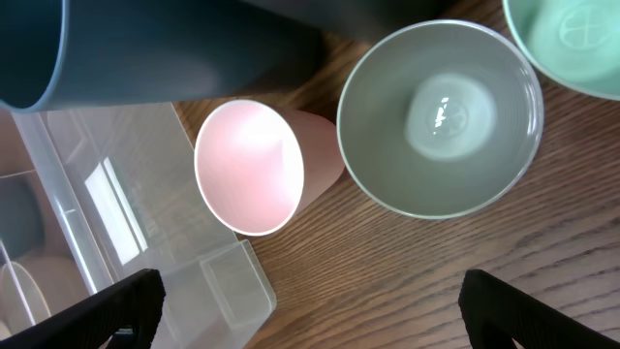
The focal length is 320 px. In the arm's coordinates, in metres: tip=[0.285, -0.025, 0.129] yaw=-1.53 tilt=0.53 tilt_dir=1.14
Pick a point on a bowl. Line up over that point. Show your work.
Bowl: at (442, 111)
Where the gripper would land: (402, 190)
Error right in the image ~ 0.021 m
Error up in the image ~ 0.053 m
Image right, in the arm's axes = (cos(yaw), sin(yaw)) = (cos(-1.53), sin(-1.53)) = (0.041, -0.999)
Image up, in the arm's axes = (-sin(yaw), cos(yaw)) = (0.999, 0.041)
Move = error right * image right + error up * image up = 0.021 * (0.041, -0.999) + 0.053 * (0.999, 0.041) = (0.054, -0.019) m
Goal = tip + move = (0.285, -0.025) + (0.054, -0.019) = (0.339, -0.044) m
Length of the move = sqrt(0.054**2 + (-0.019)**2) = 0.057 m
Lined up before the move (within 0.02 m)? 0.057 >= 0.02, so no
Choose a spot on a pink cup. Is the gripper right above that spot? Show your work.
Pink cup: at (267, 159)
Where the gripper would land: (402, 190)
Error right in the image ~ -0.088 m
Error up in the image ~ 0.019 m
Image right, in the arm's axes = (cos(yaw), sin(yaw)) = (cos(-1.53), sin(-1.53)) = (0.041, -0.999)
Image up, in the arm's axes = (-sin(yaw), cos(yaw)) = (0.999, 0.041)
Move = error right * image right + error up * image up = -0.088 * (0.041, -0.999) + 0.019 * (0.999, 0.041) = (0.015, 0.089) m
Goal = tip + move = (0.285, -0.025) + (0.015, 0.089) = (0.300, 0.064) m
Length of the move = sqrt(0.015**2 + 0.089**2) = 0.090 m
Lined up (within 0.02 m)? 0.090 >= 0.02, so no
